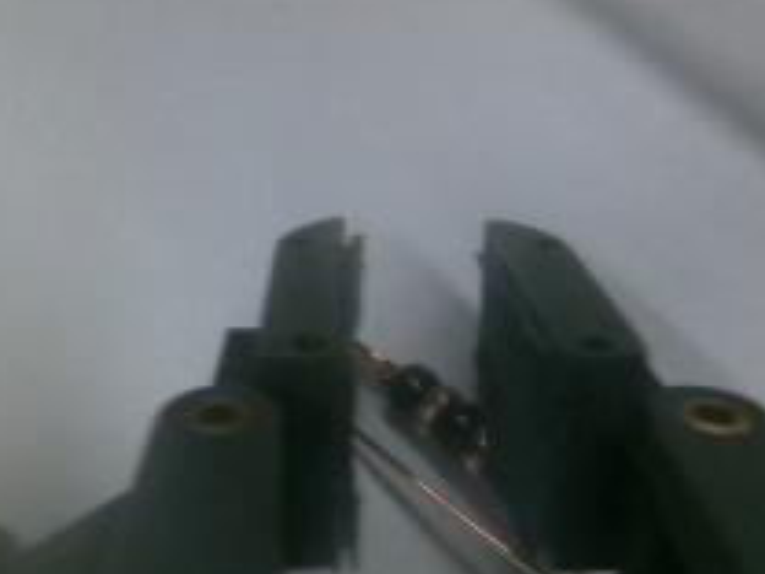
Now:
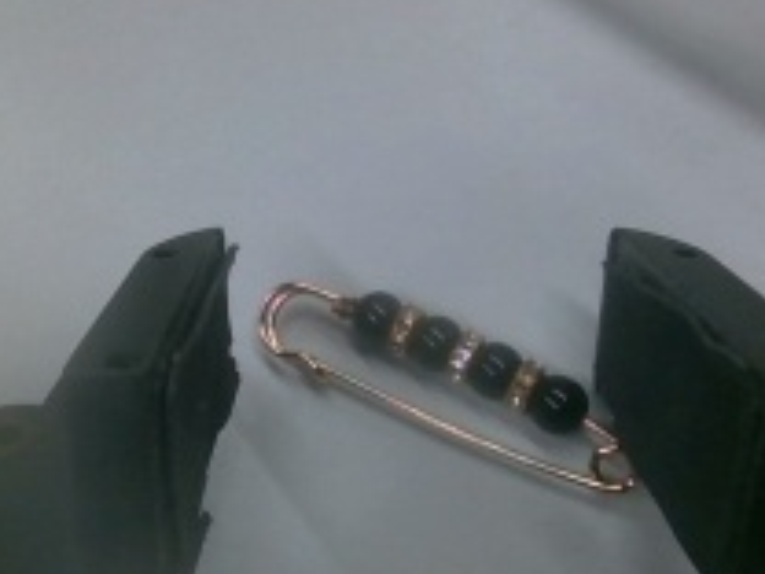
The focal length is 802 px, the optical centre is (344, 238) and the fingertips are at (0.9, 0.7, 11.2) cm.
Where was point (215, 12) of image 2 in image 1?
[245, 28]
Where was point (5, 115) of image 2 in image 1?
[27, 125]
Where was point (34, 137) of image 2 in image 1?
[56, 149]
